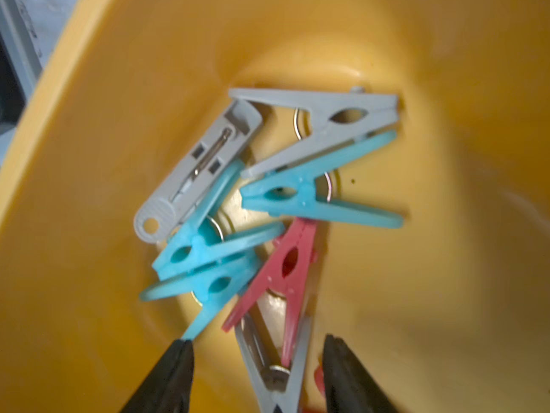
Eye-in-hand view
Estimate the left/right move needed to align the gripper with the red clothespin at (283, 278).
8 millimeters to the right
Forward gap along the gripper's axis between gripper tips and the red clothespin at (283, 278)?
19 millimeters
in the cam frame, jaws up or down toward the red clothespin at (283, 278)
Up
